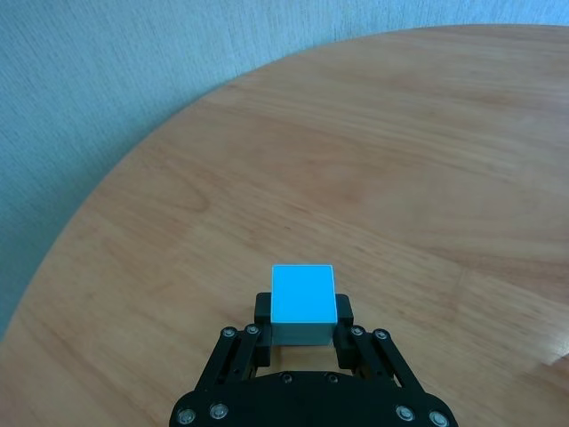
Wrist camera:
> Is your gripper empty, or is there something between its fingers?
Something is between them
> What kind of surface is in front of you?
It is a light brown wooden surface with a curved edge, like a round tabletop.
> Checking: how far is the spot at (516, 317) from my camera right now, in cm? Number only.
17.4
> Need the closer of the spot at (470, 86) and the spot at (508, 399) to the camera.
spot at (508, 399)
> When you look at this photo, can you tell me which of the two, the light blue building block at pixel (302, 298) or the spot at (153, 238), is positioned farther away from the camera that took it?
spot at (153, 238)
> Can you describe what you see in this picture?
A black gripper with metal screws has a bright blue cube between its fingers, above a light wooden surface with a curved edge, next to a textured blue background.
